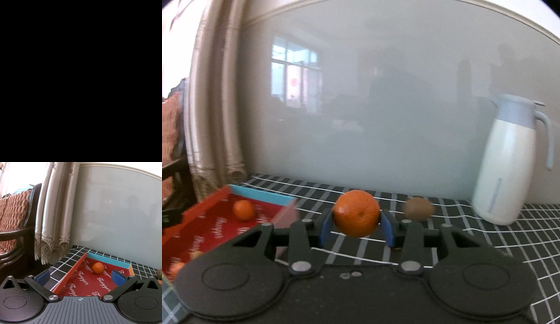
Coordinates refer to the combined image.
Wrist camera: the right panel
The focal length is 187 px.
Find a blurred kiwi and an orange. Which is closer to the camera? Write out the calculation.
Blurred kiwi: at (419, 208), depth ≈ 31.7 cm
Orange: at (356, 216), depth ≈ 12.3 cm
Depths: 12.3 < 31.7
Closer to the camera: orange
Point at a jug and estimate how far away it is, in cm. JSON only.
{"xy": [510, 160], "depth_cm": 26.2}
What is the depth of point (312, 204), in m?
0.382
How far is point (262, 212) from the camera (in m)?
0.317
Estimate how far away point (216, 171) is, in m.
0.495
